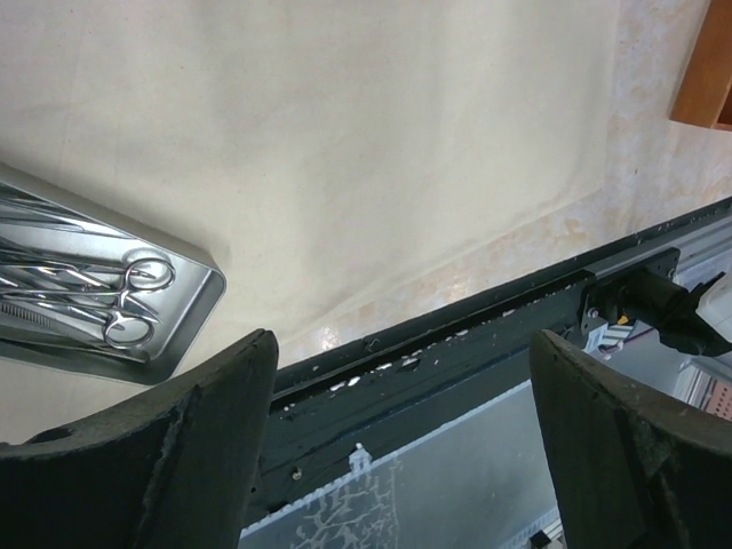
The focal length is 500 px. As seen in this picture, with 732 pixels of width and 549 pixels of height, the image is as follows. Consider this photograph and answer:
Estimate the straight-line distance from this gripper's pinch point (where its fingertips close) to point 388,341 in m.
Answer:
0.307

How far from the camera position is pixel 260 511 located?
450mm

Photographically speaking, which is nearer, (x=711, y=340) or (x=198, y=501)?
(x=198, y=501)

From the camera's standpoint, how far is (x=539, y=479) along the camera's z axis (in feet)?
2.423

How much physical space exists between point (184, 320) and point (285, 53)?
180 millimetres

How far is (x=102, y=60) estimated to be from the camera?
0.251 metres

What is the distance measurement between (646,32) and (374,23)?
30.3 cm

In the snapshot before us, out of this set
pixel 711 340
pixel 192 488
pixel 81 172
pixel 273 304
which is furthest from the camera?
pixel 711 340

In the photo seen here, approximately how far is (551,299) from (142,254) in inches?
16.84

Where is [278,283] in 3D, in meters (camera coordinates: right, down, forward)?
(-0.062, 0.006, 0.359)

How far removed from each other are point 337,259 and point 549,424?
10.48 inches

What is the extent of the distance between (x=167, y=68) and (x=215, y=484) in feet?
0.769

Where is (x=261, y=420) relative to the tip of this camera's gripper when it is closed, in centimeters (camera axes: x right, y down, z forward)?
(-3.9, 2.0, -1.3)

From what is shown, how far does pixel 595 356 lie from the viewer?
664 millimetres

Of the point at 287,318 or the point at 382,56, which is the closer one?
the point at 382,56

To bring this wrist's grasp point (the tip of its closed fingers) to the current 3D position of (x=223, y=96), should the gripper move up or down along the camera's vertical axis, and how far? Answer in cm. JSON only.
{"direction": "up", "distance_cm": 12.0}

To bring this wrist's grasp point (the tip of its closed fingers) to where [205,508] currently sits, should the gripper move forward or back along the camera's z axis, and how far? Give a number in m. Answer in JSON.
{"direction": "back", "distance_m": 0.050}

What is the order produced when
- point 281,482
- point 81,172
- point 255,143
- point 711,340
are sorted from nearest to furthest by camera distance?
point 81,172
point 255,143
point 281,482
point 711,340

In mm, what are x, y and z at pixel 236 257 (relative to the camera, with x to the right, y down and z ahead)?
(-85, -11, 334)

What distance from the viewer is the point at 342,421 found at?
1.504 ft

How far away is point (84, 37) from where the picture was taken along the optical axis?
244mm

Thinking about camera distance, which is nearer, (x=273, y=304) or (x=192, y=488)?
(x=192, y=488)

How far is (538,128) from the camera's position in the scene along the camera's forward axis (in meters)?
0.424

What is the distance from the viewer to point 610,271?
589mm

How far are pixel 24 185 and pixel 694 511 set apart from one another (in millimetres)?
290

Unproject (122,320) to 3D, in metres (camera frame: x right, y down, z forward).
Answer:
(-0.149, 0.029, 0.315)

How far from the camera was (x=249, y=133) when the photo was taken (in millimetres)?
302
